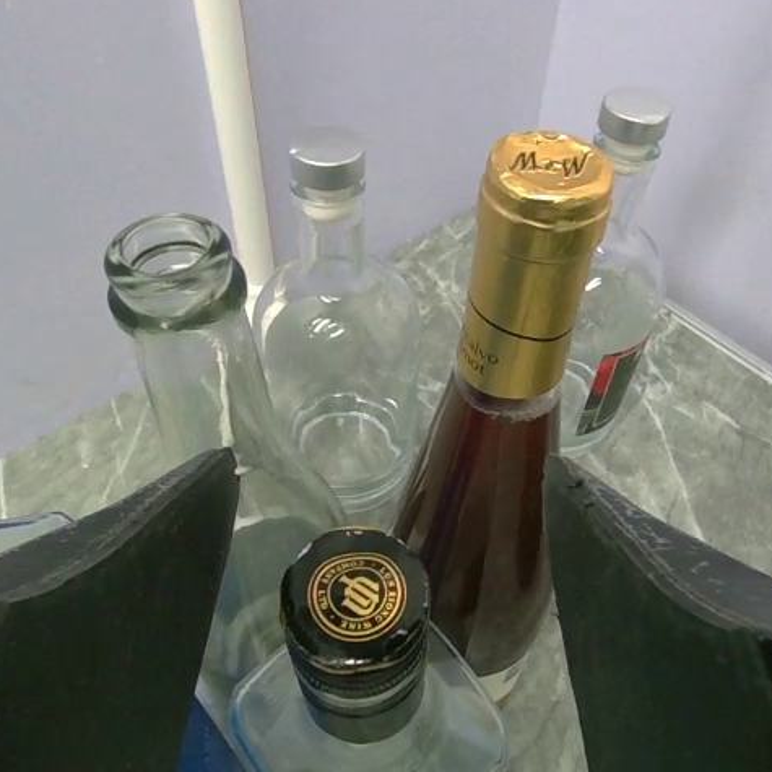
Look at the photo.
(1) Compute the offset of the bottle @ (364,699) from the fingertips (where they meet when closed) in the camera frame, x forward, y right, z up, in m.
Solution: -0.012, -0.004, -0.044
